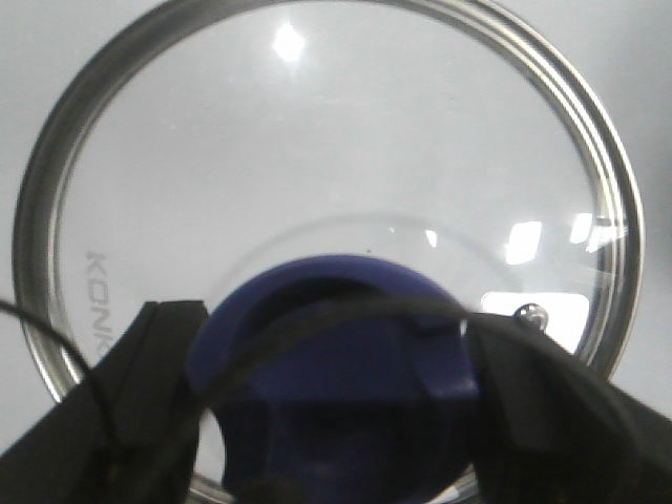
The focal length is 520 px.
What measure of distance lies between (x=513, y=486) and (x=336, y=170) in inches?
6.80

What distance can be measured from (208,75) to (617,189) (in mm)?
172

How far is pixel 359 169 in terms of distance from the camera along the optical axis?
0.785 feet

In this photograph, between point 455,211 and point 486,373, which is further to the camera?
point 455,211

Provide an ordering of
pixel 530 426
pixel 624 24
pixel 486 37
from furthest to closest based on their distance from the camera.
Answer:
pixel 624 24 → pixel 486 37 → pixel 530 426

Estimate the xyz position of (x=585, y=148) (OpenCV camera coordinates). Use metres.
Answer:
(0.077, -0.025, 0.161)

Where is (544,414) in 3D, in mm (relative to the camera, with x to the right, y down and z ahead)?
(35, 31, 88)

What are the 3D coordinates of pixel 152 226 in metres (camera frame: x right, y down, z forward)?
(-0.086, -0.002, 0.244)

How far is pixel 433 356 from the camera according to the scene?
9.5cm

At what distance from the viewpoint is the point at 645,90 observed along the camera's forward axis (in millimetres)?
238

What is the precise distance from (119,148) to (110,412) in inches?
7.17

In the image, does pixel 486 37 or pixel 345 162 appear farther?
pixel 345 162

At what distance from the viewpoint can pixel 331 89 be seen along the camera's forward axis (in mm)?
235

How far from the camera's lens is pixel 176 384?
0.09m

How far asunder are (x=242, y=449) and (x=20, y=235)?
11.0 cm

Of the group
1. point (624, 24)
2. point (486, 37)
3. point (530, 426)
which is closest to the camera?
point (530, 426)

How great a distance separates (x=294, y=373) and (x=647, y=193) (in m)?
0.22

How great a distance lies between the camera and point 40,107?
23.9 centimetres

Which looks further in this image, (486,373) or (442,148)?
(442,148)

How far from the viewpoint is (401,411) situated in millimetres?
95

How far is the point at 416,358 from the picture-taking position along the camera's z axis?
95 millimetres

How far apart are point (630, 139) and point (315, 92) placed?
0.15m

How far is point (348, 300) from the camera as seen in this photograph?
3.96 inches
